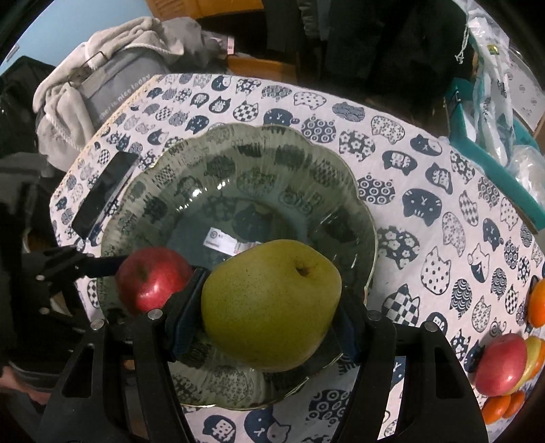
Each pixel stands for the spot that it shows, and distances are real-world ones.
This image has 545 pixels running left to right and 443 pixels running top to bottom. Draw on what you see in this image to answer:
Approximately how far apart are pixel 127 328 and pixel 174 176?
21.8 centimetres

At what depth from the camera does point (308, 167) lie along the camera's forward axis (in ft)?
0.667

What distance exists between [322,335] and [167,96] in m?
0.443

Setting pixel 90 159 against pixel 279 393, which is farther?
pixel 90 159

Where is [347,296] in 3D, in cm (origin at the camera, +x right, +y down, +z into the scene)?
(4.0, 3.6, 9.0)

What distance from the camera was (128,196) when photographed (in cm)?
25.2

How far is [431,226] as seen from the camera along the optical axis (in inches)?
5.42

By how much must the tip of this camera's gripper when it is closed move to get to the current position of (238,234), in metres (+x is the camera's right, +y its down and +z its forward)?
(-0.025, -0.023, 0.072)

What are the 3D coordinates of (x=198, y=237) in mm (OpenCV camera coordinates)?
(-68, 18, 211)

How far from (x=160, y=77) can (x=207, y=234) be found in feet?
1.350

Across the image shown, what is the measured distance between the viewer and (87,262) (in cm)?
13.1

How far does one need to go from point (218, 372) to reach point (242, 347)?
3.97 inches

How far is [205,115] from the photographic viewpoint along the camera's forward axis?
285 mm

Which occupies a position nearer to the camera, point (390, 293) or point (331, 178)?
point (390, 293)

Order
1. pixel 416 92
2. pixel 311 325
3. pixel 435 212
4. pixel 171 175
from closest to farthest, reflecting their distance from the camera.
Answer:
pixel 311 325 < pixel 435 212 < pixel 171 175 < pixel 416 92

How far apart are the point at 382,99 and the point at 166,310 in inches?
29.90

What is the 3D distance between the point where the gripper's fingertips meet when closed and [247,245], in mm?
68

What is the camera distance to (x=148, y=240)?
222 millimetres

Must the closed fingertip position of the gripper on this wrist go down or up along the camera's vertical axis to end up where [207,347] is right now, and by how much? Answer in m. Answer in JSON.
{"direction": "down", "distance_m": 0.076}

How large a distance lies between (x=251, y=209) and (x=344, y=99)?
18.4 cm

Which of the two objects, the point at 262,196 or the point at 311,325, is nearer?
the point at 311,325

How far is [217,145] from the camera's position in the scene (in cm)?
25.3

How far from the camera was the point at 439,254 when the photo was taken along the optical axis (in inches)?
5.13

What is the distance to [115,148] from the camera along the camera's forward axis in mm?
306

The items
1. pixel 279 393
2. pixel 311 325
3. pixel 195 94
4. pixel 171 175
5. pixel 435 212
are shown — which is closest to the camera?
pixel 311 325

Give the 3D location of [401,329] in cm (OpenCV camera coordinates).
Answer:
(6.0, 4.7, 6.8)

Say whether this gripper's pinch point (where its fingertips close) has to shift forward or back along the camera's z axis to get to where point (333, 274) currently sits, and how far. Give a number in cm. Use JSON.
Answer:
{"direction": "back", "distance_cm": 2.9}
